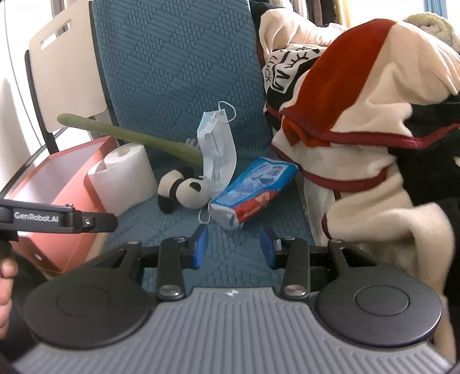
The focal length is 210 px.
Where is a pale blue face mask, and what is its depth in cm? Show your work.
Pixel: (214, 137)
Edges: (200, 150), (235, 149)
Span in pixels = √((235 - 200)² + (150 - 149)²) = 35 px
Real span ≈ 7.0 cm
Distance from the camera = focal length · real span / span in pixels = 210 · 7.0 / 35 = 42.0 cm
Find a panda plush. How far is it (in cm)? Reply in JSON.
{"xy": [179, 186], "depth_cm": 36.2}
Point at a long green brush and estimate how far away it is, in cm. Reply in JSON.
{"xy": [179, 150], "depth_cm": 43.2}
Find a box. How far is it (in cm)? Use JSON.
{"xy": [59, 181], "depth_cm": 54.4}
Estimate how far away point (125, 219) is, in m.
0.393
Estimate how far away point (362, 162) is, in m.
0.175
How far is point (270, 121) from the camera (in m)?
0.417
